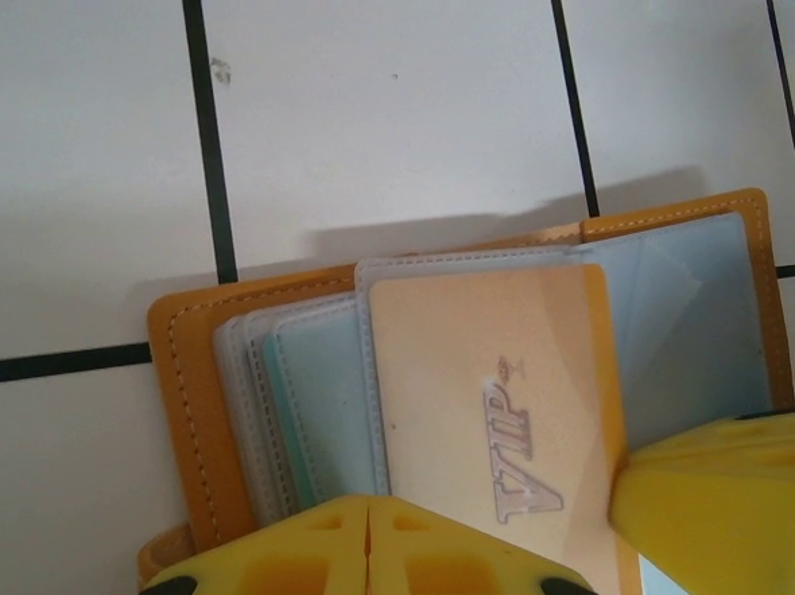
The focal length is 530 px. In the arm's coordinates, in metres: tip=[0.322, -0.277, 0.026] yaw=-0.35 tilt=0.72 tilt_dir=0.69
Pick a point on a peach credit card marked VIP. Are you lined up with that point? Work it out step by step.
Peach credit card marked VIP: pixel (499, 391)
Spot straight below the gripper: (335, 503)
Gap right in the picture ≈ 0.028 m
Gap up in the picture ≈ 0.023 m
Picture right, in the arm's axes = (cos(yaw), sin(yaw)) = (cos(-0.35), sin(-0.35)) = (0.939, -0.343)
Picture up, in the arm's axes = (-sin(yaw), cos(yaw)) = (0.343, 0.939)
Move = gap right × picture right + gap up × picture up = 0.028 × (0.939, -0.343) + 0.023 × (0.343, 0.939) = (0.034, 0.012) m
Goal = tip + move = (0.322, -0.277) + (0.034, 0.012) = (0.356, -0.265) m
Distance to move = √(0.034² + 0.012²) = 0.036 m
Lined up (within 0.02 m)? 0.036 ≥ 0.02, so no
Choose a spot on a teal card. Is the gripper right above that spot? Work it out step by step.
Teal card: pixel (325, 405)
Spot straight below the gripper: (335, 503)
Gap right in the picture ≈ -0.007 m
Gap up in the picture ≈ 0.020 m
Picture right, in the arm's axes = (cos(yaw), sin(yaw)) = (cos(-0.35), sin(-0.35)) = (0.939, -0.343)
Picture up, in the arm's axes = (-sin(yaw), cos(yaw)) = (0.343, 0.939)
Move = gap right × picture right + gap up × picture up = -0.007 × (0.939, -0.343) + 0.020 × (0.343, 0.939) = (0.000, 0.021) m
Goal = tip + move = (0.322, -0.277) + (0.000, 0.021) = (0.322, -0.256) m
Distance to move = √(0.000² + 0.021²) = 0.021 m
Lined up (within 0.02 m)? 0.021 ≥ 0.02, so no
